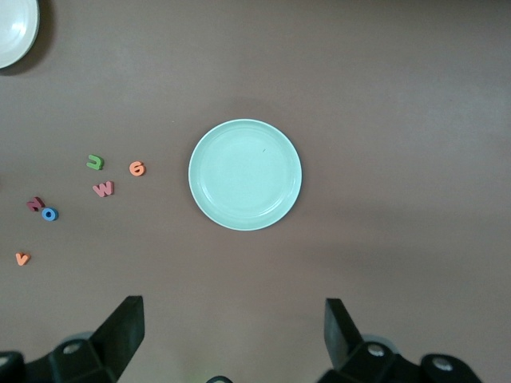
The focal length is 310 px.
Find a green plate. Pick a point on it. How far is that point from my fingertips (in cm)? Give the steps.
Where the fingertips would meet: at (237, 305), depth ≈ 16.4 cm
Green plate: at (245, 169), depth ≈ 56.1 cm
Ahead = object depth - fingertip depth = 56.1 - 16.4 = 39.7 cm
Right of the fingertips ≈ -1.1 cm
Down from the fingertips ≈ -10.2 cm
Distance = √(ahead² + right² + down²) = √(39.7² + (-1.1)² + (-10.2)²) = 41.0 cm
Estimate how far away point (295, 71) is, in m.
0.53
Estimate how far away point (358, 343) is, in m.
0.11
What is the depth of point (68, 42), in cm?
52.4
